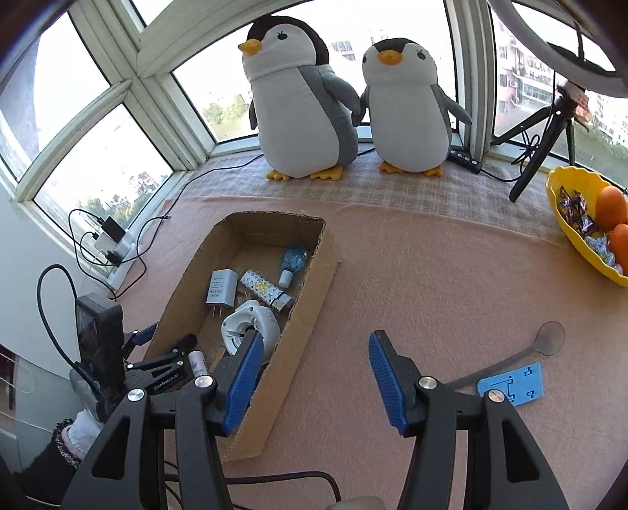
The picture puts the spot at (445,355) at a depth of 202 millimeters.
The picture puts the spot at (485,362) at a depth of 182 millimeters.
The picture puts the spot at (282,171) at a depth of 414 millimeters.
